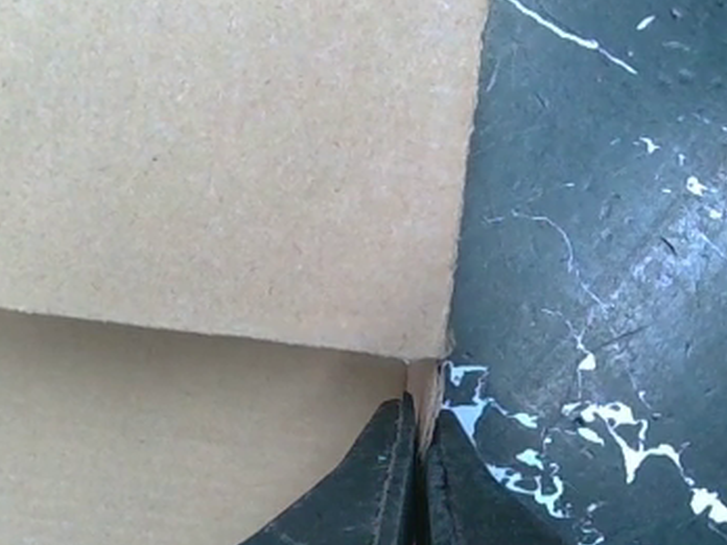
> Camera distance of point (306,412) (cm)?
16.9 centimetres
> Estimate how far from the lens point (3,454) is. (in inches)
6.8 inches
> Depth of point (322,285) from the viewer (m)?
0.116 metres
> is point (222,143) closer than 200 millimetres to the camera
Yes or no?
yes
